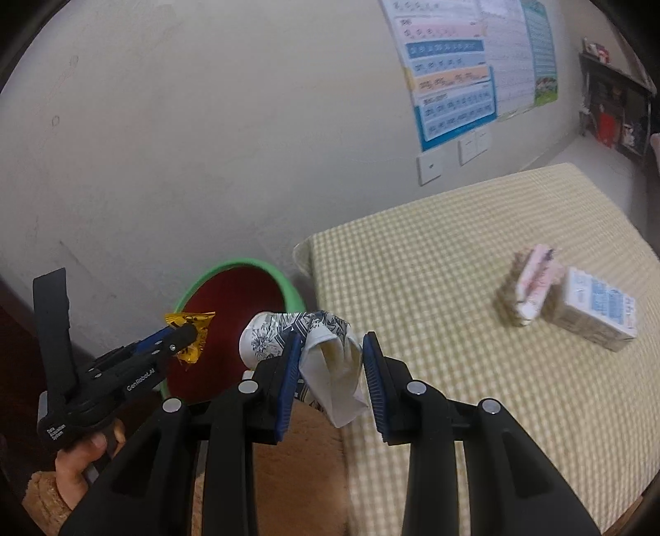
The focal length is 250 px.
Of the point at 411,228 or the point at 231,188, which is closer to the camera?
the point at 411,228

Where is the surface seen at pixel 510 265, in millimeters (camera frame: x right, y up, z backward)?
(214, 15, -245)

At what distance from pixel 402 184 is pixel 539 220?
1.270 ft

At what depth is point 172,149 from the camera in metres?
0.324

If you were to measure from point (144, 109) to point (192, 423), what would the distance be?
44.7 centimetres

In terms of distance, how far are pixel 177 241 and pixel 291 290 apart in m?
0.290

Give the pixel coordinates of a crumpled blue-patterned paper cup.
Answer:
(305, 330)

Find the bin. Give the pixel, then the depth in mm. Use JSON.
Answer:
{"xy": [231, 266], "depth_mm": 369}

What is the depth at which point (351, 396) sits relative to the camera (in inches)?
5.56

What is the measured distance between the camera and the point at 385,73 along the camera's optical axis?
0.390 m

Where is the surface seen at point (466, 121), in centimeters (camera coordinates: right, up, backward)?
(39.2, 45.3, -54.8)

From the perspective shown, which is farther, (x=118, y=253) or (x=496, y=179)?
(x=118, y=253)

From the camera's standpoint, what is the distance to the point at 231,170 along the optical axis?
0.401 metres

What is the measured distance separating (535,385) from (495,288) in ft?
0.382

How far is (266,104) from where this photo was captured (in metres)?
0.351

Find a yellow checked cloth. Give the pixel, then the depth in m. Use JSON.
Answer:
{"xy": [433, 256], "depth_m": 0.292}

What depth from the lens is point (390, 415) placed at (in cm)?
6.8

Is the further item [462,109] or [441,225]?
[462,109]

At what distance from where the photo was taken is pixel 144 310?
1.539 feet

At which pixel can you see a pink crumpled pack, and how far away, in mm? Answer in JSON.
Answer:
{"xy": [534, 285], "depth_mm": 192}

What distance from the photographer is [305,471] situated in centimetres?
15.9
